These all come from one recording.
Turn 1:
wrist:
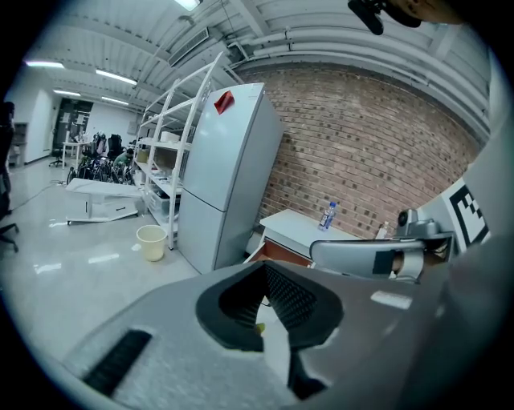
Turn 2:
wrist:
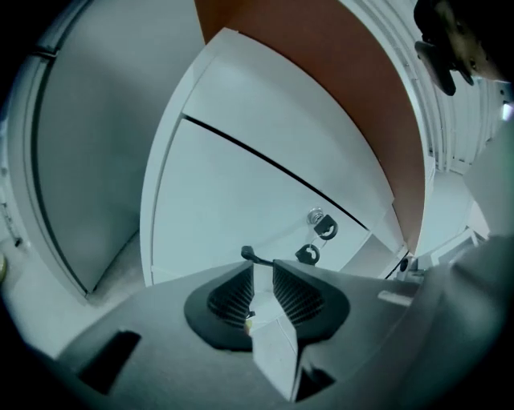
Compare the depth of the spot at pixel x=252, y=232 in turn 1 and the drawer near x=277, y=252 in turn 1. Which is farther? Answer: the spot at pixel x=252, y=232 in turn 1
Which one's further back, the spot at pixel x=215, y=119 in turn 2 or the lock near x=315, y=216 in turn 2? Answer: the lock near x=315, y=216 in turn 2
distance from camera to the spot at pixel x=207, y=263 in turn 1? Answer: approx. 85.7 cm
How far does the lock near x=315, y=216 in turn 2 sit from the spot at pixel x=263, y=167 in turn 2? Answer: approx. 7.7 cm
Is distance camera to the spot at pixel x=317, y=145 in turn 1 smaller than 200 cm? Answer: yep
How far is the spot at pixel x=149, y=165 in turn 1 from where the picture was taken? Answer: approx. 125.9 cm
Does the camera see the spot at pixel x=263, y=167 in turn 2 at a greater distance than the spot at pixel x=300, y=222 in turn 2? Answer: nope
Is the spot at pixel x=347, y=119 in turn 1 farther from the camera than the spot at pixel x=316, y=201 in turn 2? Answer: yep
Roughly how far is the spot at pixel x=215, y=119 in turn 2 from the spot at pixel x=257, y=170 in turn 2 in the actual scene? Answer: approx. 4.9 cm
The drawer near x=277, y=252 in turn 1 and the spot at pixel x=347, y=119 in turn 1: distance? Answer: approx. 127.4 cm
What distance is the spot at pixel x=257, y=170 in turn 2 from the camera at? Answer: approx. 9.6 cm
